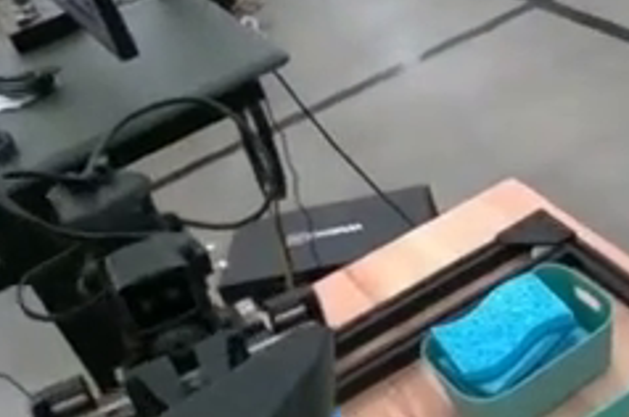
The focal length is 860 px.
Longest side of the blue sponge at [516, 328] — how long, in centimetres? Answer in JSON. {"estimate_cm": 11.0}
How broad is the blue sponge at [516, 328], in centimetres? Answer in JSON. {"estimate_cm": 7.6}
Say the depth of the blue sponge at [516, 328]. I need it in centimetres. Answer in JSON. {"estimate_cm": 70.4}
